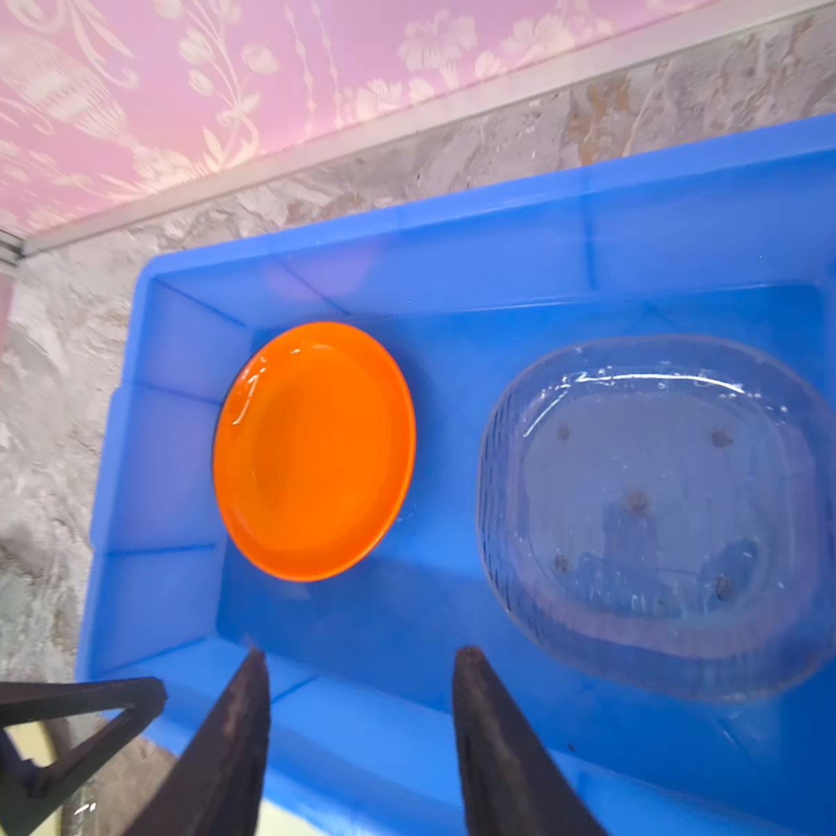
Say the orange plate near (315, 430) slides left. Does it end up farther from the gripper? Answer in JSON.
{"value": true}
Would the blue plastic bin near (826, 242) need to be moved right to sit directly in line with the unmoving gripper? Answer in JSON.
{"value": false}
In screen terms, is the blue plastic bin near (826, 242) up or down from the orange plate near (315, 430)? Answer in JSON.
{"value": "up"}
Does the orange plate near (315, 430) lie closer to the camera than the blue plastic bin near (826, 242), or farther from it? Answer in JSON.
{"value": "farther"}
